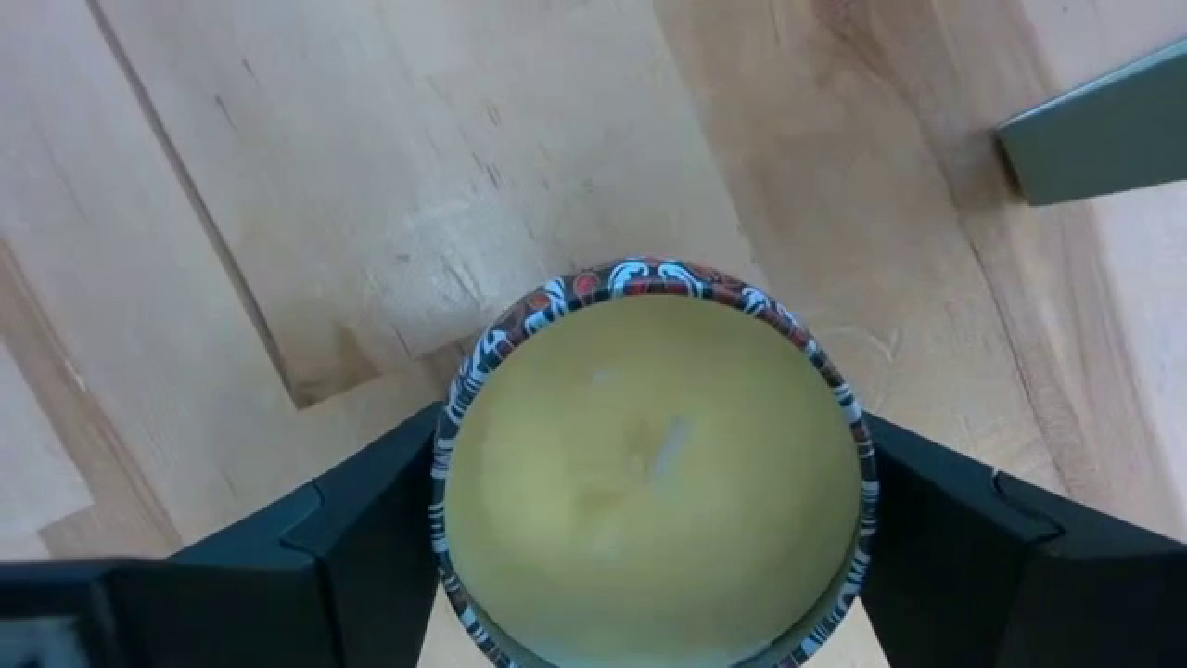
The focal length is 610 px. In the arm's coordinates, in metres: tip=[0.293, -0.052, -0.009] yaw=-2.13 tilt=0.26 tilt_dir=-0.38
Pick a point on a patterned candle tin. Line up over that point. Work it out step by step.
Patterned candle tin: pixel (653, 492)
Going straight down, the gripper lands at: (649, 433)
Offset right in the image ≈ 0.000 m
Offset up in the image ≈ -0.004 m
Image right, in the arm's axes = (cos(yaw), sin(yaw)) = (cos(-2.13), sin(-2.13)) = (-0.531, -0.848)
Image up, in the arm's axes = (-sin(yaw), cos(yaw)) = (0.848, -0.531)
Move = offset right × image right + offset up × image up = 0.000 × (-0.531, -0.848) + (-0.004) × (0.848, -0.531) = (-0.003, 0.002) m
Goal = tip + move = (0.293, -0.052) + (-0.003, 0.002) = (0.290, -0.050) m
Distance to move = √((-0.003)² + 0.002²) = 0.004 m
Lined up before the move (within 0.02 m)? 0.004 < 0.02, so yes
